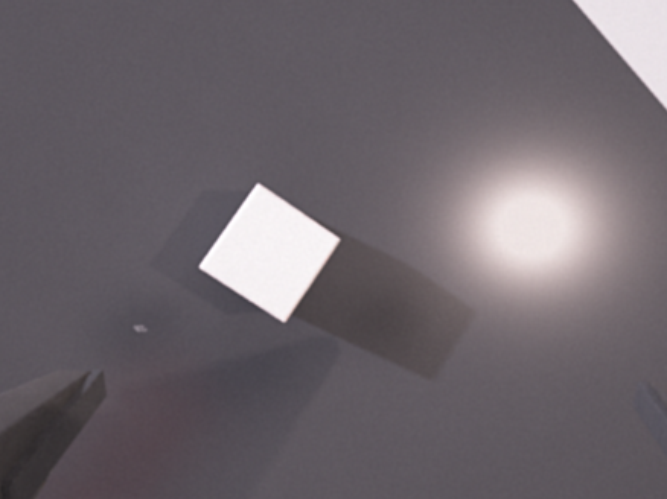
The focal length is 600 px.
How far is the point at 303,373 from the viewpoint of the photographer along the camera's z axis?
19.6cm

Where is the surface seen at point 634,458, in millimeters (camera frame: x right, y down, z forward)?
(109, 76, 213)

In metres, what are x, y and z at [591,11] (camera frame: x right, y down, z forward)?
(0.095, -0.088, 0.209)

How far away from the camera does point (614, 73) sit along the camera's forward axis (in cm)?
20.8

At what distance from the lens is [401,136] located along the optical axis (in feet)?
0.649

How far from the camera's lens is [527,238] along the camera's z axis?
0.673ft

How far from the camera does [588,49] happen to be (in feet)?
0.678

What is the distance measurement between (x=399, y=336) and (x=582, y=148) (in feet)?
0.309

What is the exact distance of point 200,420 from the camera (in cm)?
19.1

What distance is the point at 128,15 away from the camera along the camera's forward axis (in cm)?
18.5

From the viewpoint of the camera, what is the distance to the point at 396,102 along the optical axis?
7.77 inches

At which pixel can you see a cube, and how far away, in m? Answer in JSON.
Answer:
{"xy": [270, 253], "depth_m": 0.166}

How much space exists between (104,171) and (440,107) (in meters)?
0.110
